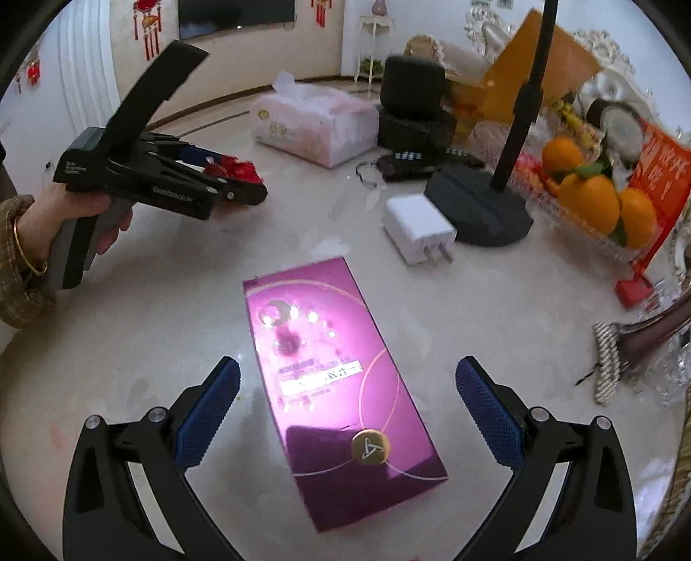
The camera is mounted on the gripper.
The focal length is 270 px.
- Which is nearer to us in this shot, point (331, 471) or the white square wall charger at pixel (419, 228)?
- point (331, 471)
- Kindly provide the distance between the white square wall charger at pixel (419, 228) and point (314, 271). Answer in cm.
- 7.6 centimeters
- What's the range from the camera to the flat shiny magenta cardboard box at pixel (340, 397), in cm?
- 10.1 centimeters
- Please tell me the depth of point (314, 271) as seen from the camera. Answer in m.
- 0.138 meters
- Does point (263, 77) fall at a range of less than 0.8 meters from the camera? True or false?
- false
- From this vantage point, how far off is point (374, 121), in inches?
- 10.1 inches
